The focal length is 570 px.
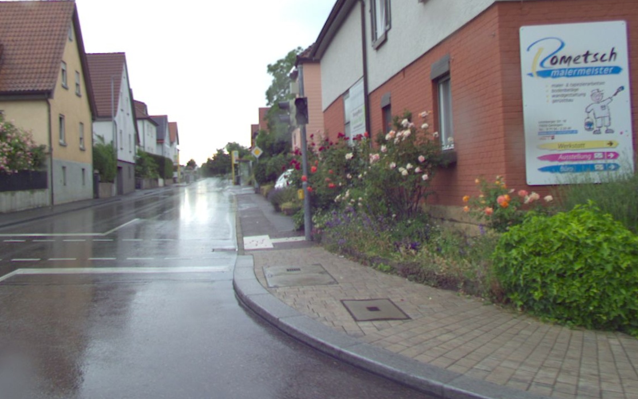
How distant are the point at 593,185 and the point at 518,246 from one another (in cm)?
171

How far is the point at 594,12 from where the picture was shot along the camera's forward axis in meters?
7.58

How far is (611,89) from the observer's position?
25.0ft

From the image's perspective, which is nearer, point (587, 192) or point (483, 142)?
point (587, 192)

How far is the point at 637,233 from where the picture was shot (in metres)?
5.71

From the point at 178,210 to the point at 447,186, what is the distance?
61642mm

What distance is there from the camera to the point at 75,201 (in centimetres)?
2896

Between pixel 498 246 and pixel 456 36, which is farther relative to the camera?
pixel 456 36

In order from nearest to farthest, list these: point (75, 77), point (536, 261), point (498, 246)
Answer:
point (536, 261)
point (498, 246)
point (75, 77)

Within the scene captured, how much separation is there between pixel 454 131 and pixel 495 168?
2.22m

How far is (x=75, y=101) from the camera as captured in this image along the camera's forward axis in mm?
29450

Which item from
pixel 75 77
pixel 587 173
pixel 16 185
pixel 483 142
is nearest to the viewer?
pixel 587 173

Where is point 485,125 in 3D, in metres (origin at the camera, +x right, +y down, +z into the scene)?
(2.26, -1.00, 8.11)

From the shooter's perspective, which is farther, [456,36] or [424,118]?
[424,118]

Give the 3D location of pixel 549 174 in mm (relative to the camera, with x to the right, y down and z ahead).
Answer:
(2888, -322, 7609)

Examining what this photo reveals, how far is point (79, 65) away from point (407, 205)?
26.6 meters

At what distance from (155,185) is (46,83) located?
35423 mm

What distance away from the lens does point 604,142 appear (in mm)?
7592

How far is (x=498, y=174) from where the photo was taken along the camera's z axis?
7.90 meters

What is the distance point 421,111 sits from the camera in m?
10.9

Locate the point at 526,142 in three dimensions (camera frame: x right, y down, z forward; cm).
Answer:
(262, -72, 761)

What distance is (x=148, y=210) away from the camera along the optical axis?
182 ft

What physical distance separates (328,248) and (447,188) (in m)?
2.39
